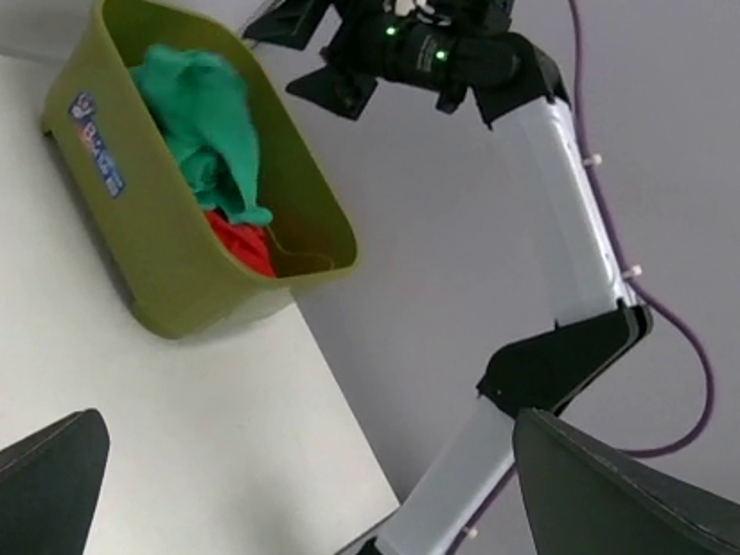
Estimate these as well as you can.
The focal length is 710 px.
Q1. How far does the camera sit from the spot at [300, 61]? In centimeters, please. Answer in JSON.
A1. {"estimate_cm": 109.1}

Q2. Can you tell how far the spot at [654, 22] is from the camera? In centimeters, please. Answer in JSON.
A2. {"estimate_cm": 84.3}

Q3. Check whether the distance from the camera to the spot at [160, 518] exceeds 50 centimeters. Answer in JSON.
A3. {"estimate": true}

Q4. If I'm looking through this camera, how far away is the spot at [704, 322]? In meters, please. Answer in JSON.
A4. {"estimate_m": 0.832}

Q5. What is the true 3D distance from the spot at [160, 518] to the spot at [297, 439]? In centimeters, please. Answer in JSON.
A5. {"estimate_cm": 24.8}

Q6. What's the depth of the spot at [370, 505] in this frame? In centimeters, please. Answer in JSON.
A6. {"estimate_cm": 92.2}

